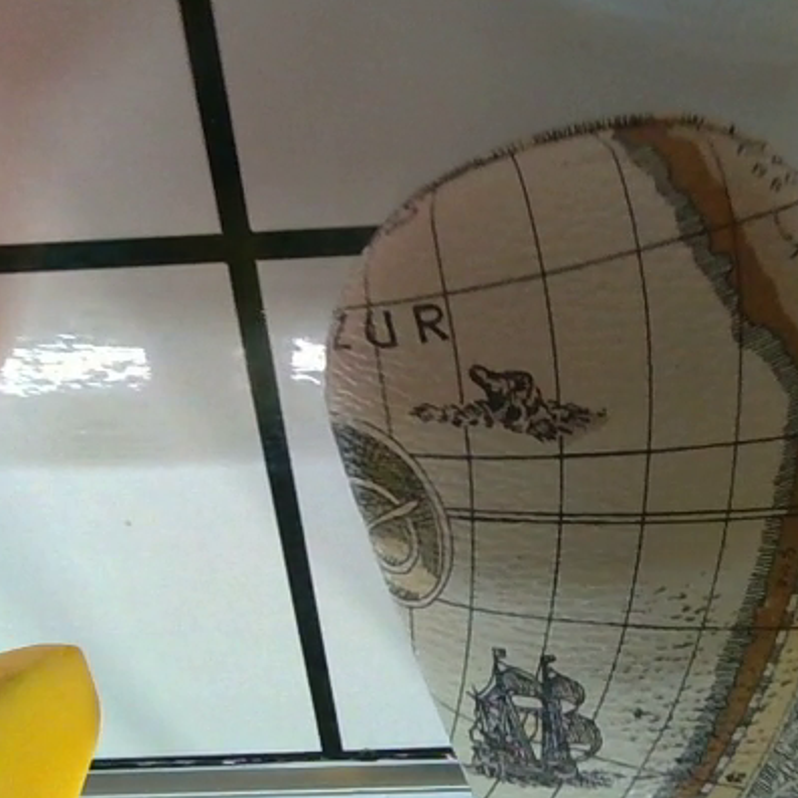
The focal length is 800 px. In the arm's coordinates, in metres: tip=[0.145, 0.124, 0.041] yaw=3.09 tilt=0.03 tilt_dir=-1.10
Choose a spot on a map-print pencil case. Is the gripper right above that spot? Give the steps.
Map-print pencil case: pixel (627, 504)
Spot straight below the gripper: (482, 683)
Gap right in the image ≈ 0.015 m
Gap up in the image ≈ 0.025 m
Image right, in the arm's axes = (cos(yaw), sin(yaw)) = (cos(3.09), sin(3.09)) = (-0.999, 0.052)
Image up, in the arm's axes = (-sin(yaw), cos(yaw)) = (-0.052, -0.999)
Move = gap right × image right + gap up × image up = 0.015 × (-0.999, 0.052) + 0.025 × (-0.052, -0.999) = (-0.016, -0.024) m
New position = tip + move = (0.145, 0.124) + (-0.016, -0.024) = (0.129, 0.100) m
Distance to move = √((-0.016)² + (-0.024)²) = 0.029 m
Lined up (within 0.02 m)? 0.029 ≥ 0.02, so no
